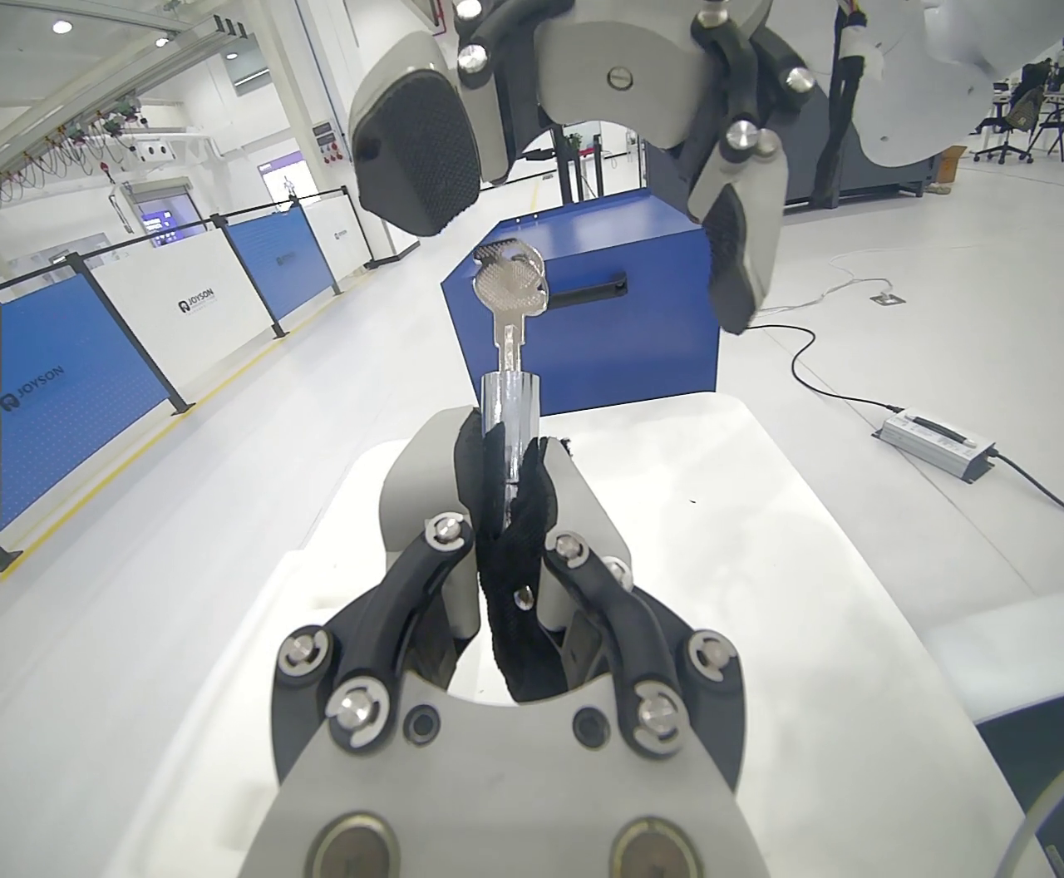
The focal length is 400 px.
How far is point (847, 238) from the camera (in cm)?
269.9
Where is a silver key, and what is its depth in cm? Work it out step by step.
Position in the image: (511, 275)
Edges: (490, 309), (547, 298)
Size in the image = √((547 - 490)² + (309 - 298)²) = 58 px
Physical size ≈ 1.9 cm
Depth = focal length × physical size / size in the image = 400 × 1.9 / 58 = 13.1 cm
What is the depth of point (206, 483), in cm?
197.3
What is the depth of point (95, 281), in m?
2.40
